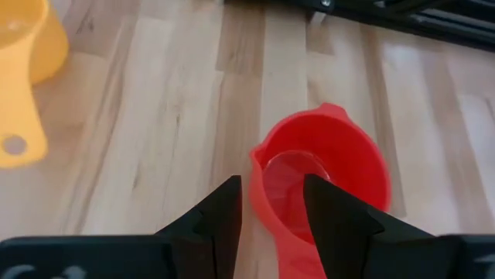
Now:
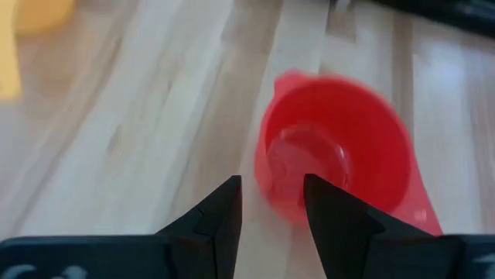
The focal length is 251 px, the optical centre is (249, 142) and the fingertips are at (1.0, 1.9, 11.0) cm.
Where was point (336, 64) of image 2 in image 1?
[320, 79]
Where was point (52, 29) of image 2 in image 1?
[52, 76]
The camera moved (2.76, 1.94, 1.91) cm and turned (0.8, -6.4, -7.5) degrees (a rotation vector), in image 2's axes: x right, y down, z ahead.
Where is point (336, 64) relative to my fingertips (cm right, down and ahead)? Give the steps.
Match in image 1: (320, 79)
Lens distortion: small
Corrected for the turn = (320, 79) rotated by (-0.8, 6.4, 7.5) degrees = (359, 92)
Parallax in y = 92 - 64 = 28 px
Pixels from centre = 92 - 142 = -50 px
Depth = (focal length × move down - pixels from centre × move ahead) / parallax = (251 × 1.94 - (-50) × 1.91) / 28 = (486.94 - (-95.5)) / 28 = 582.44 / 28 = 20.8 cm
Right of the camera = (x - centre x) × depth / focal length = (336 - 249) × 20.8 / 251 = 7.2 cm
Down from the camera = (y - centre y) × depth / focal length = (64 - 142) × 20.8 / 251 = -6.5 cm
From the fingertips = (right, down, depth) - fingertips = (7.2, -6.5, 20.8) - (1.0, 1.9, 11.0) = (6.2, -8.4, 9.8) cm
Would closing now pinch that exact spot? no
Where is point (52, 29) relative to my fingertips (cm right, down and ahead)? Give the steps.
Match in image 1: (52, 76)
Lens distortion: small
Corrected for the turn = (52, 76) rotated by (-0.8, 6.4, 7.5) degrees = (103, 63)
Parallax in x = 103 - 52 = 51 px
Pixels from centre = 103 - 249 = -146 px
Depth = (focal length × move right - pixels from centre × move ahead) / parallax = (251 × 2.76 - (-146) × 1.91) / 51 = (692.76 - (-278.86)) / 51 = 971.62 / 51 = 19.1 cm
Right of the camera ≈ -15.2 cm
Down from the camera ≈ -8.7 cm
From the fingertips = (right, down, depth) - fingertips = (-15.2, -8.7, 19.1) - (1.0, 1.9, 11.0) = (-16.2, -10.6, 8.1) cm
Would closing now pinch that exact spot? no
